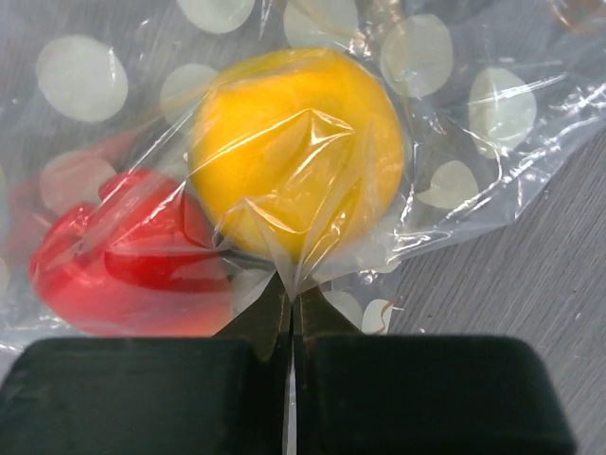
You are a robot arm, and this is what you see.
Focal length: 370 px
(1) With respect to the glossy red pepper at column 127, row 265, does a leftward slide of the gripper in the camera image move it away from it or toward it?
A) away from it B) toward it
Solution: B)
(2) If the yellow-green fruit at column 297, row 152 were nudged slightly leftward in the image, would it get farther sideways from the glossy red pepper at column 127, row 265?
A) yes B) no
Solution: B)
